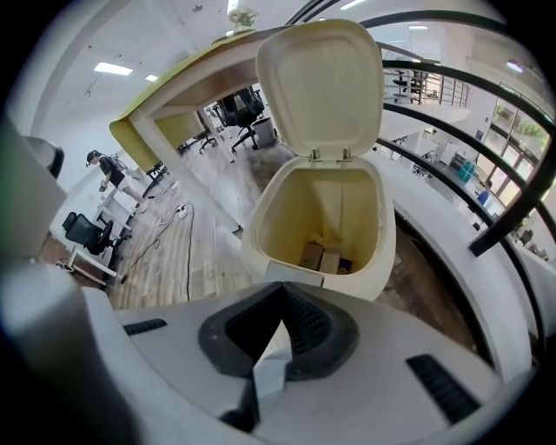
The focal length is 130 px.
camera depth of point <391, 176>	53.9 cm
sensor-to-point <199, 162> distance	210.1 cm
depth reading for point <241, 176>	116.8 cm
